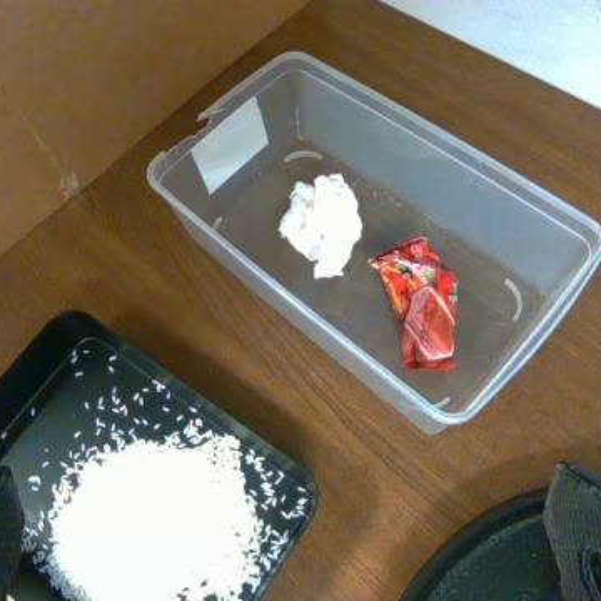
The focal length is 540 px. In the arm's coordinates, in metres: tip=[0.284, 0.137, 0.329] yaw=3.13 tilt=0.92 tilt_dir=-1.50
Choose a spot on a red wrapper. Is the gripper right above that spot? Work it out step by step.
Red wrapper: at (418, 281)
Where the gripper would land: (335, 553)
Gap right in the image ≈ 0.073 m
Gap up in the image ≈ 0.201 m
Image right, in the arm's axes = (cos(yaw), sin(yaw)) = (cos(3.13), sin(3.13)) = (-1.000, 0.012)
Image up, in the arm's axes = (-sin(yaw), cos(yaw)) = (-0.012, -1.000)
Move = gap right × image right + gap up × image up = 0.073 × (-1.000, 0.012) + 0.201 × (-0.012, -1.000) = (-0.075, -0.200) m
Target = tip + move = (0.284, 0.137) + (-0.075, -0.200) = (0.209, -0.063) m
Length of the move = √((-0.075)² + (-0.200)²) = 0.214 m
Lined up (within 0.02 m)? 0.214 ≥ 0.02, so no
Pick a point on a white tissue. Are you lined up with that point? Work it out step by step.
White tissue: at (323, 222)
Where the gripper would land: (335, 553)
Gap right in the image ≈ -0.004 m
Gap up in the image ≈ 0.267 m
Image right, in the arm's axes = (cos(yaw), sin(yaw)) = (cos(3.13), sin(3.13)) = (-1.000, 0.012)
Image up, in the arm's axes = (-sin(yaw), cos(yaw)) = (-0.012, -1.000)
Move = gap right × image right + gap up × image up = -0.004 × (-1.000, 0.012) + 0.267 × (-0.012, -1.000) = (0.001, -0.267) m
Target = tip + move = (0.284, 0.137) + (0.001, -0.267) = (0.285, -0.130) m
Length of the move = √(0.001² + (-0.267)²) = 0.267 m
Lined up (within 0.02 m)? 0.267 ≥ 0.02, so no
